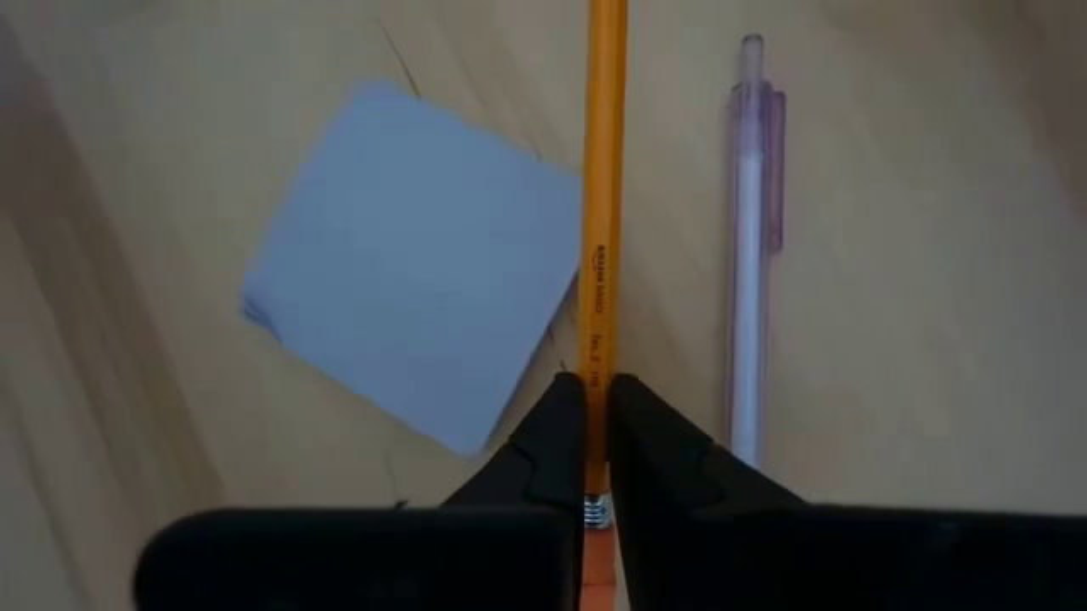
(1) If the pink pencil seen at (756, 255) and the pale blue notepad swapped places, would the pink pencil seen at (756, 255) end up farther left in the picture?
Solution: Yes.
(2) If the pale blue notepad and the orange pencil seen at (603, 204) traded places in a tray, with the pale blue notepad moving to where the orange pencil seen at (603, 204) is, which way in the image would the pale blue notepad move, left or right?
Solution: Right.
(3) Which direction, right or left, would a camera pan that heads toward the pink pencil seen at (756, 255)?
Solution: Right.
